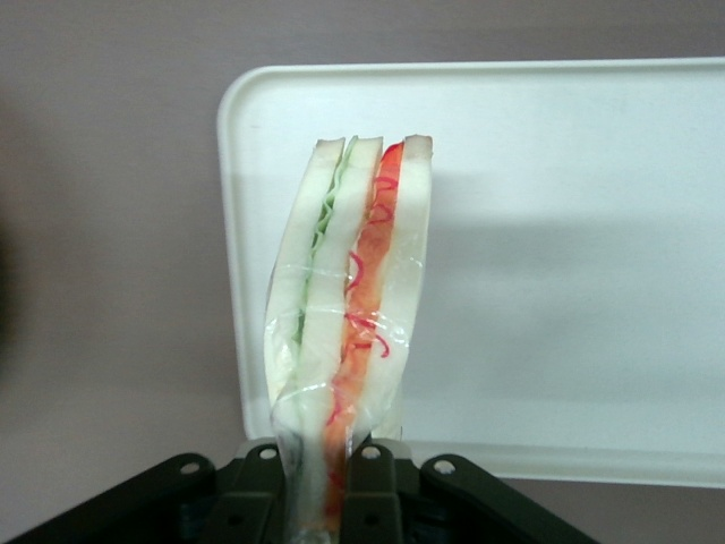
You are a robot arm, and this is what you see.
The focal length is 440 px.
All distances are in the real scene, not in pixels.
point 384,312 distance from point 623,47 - 22.1 cm.
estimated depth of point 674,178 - 25.3 cm.
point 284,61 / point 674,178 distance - 23.7 cm.
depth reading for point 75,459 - 34.8 cm.
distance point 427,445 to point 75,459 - 27.9 cm.
